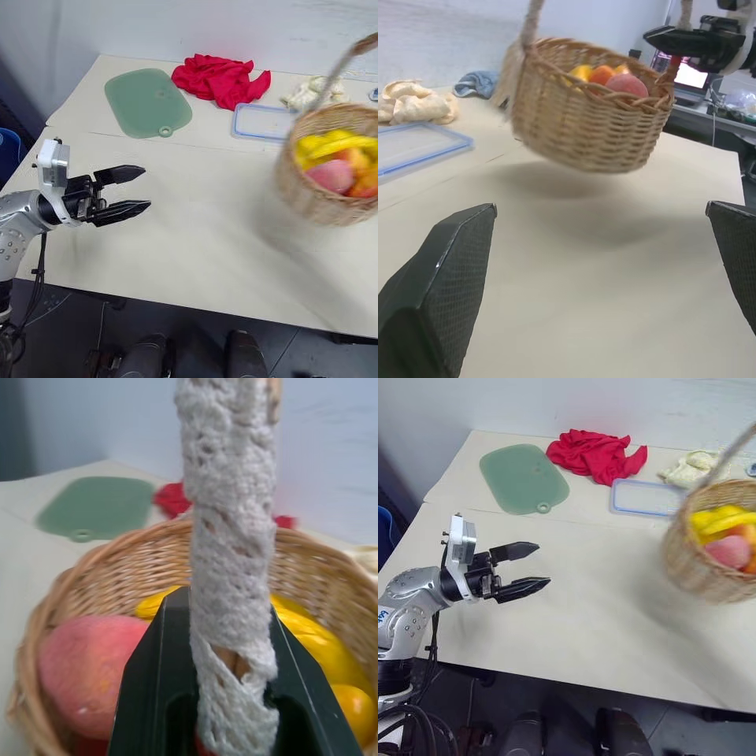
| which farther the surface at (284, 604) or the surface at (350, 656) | The surface at (284, 604) |
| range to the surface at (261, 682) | 5.9 centimeters |
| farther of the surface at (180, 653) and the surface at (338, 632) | The surface at (338, 632) |
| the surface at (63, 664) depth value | 14.9 centimeters |
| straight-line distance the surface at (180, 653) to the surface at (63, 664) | 10.8 centimeters |
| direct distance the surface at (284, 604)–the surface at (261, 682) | 20.4 centimeters |
